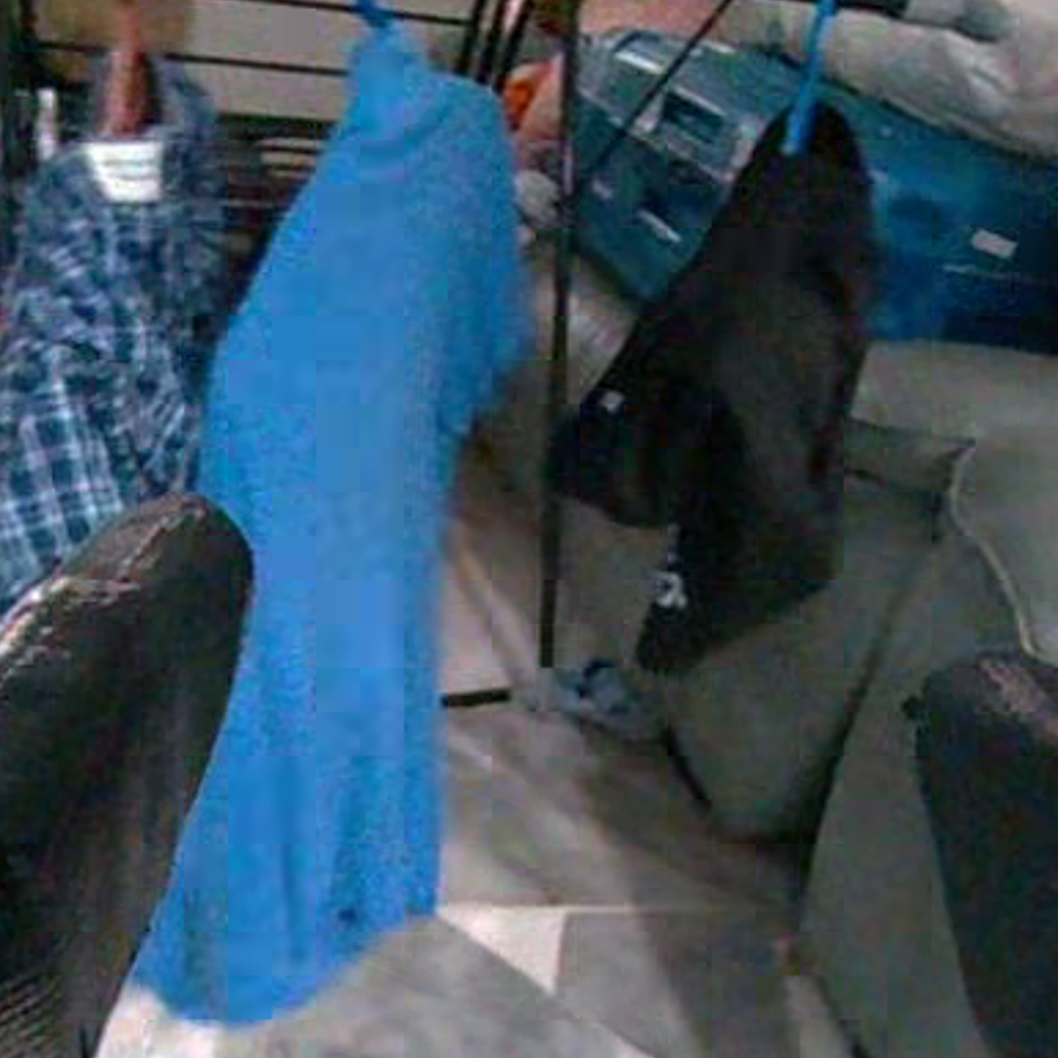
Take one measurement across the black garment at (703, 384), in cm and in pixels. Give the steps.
True size ≈ 14.7 cm
Edges: (607, 371), (849, 405)
Apparent size = sqrt((849 - 607)^2 + (405 - 371)^2) = 244 px
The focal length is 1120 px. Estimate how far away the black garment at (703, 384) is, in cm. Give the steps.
Distance = focal length * true size / apparent size = 1120 * 14.7 / 244 = 67.5 cm
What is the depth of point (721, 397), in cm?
62.1
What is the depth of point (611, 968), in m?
1.037
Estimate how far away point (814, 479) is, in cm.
65.9
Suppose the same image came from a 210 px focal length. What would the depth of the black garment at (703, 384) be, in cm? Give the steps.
Distance = focal length * true size / apparent size = 210 * 14.7 / 244 = 12.7 cm
